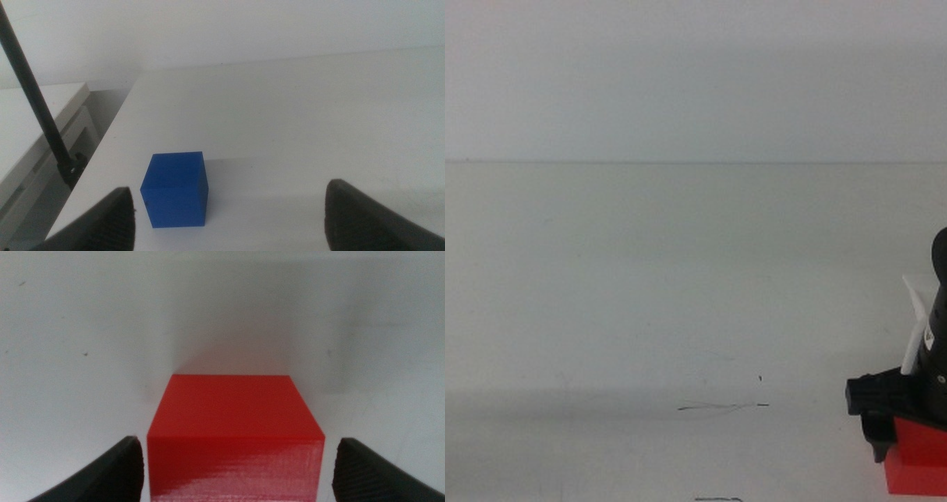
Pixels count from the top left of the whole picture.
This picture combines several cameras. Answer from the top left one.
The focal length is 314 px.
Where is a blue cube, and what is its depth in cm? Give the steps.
Pixel: (176, 190)
Opposite edges: (173, 152), (175, 226)
Size in pixels = sqrt((175 - 173)^2 + (226 - 152)^2) = 74 px
Physical size ≈ 6.5 cm
Depth = focal length * physical size / size in pixels = 314 * 6.5 / 74 = 27.6 cm
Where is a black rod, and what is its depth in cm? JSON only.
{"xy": [35, 104], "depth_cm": 39.7}
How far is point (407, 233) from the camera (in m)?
0.077
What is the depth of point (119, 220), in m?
0.104
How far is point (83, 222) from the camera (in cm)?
9.1
